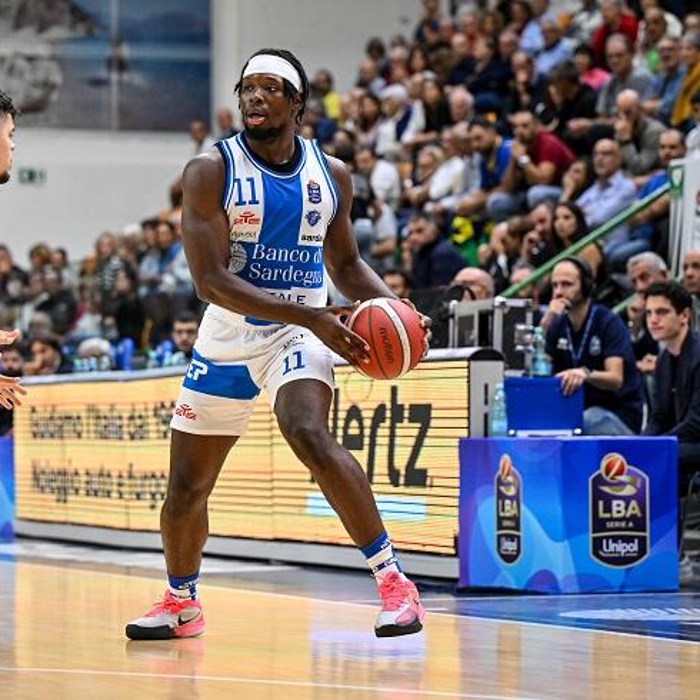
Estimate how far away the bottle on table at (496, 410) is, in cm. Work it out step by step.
Endpoints: (498, 381), (498, 436)
True size ≈ 29.7 cm
Apparent size = 436 - 381 = 55 px
Focal length ≈ 1780 px
Depth = focal length · true size / apparent size = 1780 · 29.7 / 55 = 961.2 cm
